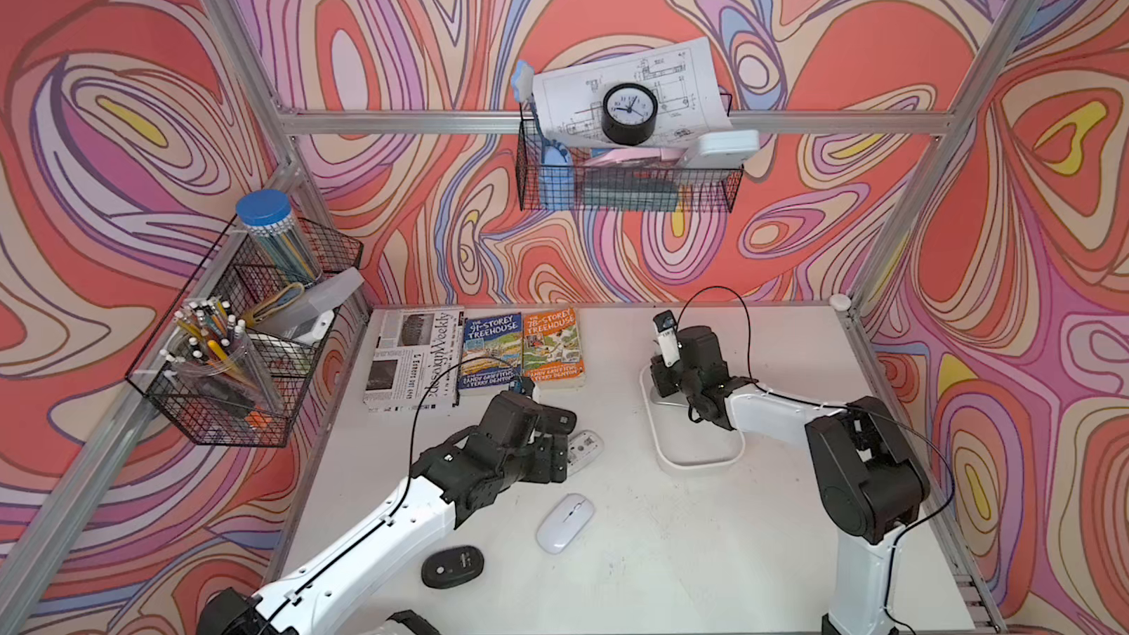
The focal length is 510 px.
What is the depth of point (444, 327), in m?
1.129
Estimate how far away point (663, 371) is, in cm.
90.8
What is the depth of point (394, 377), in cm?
104.7
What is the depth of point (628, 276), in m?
1.205
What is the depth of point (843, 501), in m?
0.538
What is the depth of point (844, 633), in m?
0.646
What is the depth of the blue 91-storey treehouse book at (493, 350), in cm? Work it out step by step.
Opposite edges: (463, 350), (523, 350)
Physical span ≈ 13.0 cm
Apparent span = 523 − 463 = 60 px
Distance = focal length × physical span ÷ apparent span = 510 × 13.0 ÷ 60 = 110.5 cm
